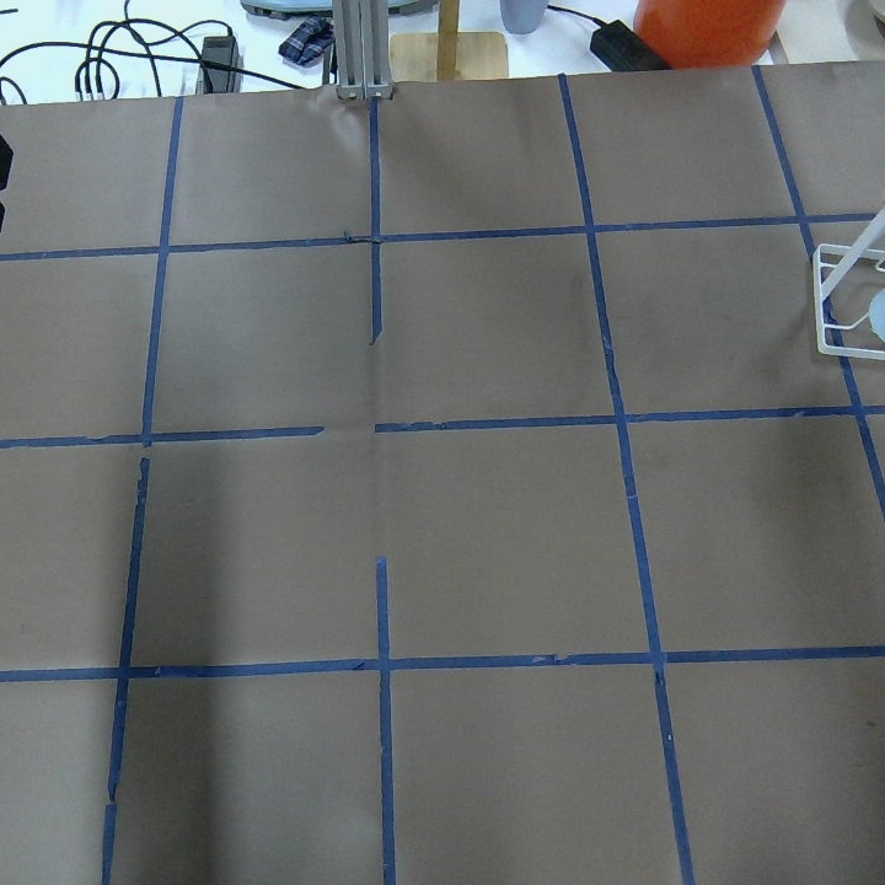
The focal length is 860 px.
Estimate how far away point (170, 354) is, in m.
0.938
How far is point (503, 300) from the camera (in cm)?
94.0
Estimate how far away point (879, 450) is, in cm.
84.5
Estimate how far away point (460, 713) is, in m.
0.766
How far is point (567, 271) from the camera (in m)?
0.947
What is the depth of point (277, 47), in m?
1.216
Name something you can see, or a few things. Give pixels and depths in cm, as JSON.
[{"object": "aluminium frame post", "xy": [361, 27], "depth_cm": 97.2}, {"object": "orange bucket with lid", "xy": [688, 35], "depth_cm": 109.9}, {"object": "wooden mug tree stand", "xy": [451, 53], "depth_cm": 115.0}, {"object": "black power adapter", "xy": [220, 70], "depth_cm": 117.7}, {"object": "blue cup on desk", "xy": [519, 16], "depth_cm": 117.8}]
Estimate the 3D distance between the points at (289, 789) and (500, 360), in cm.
47.0
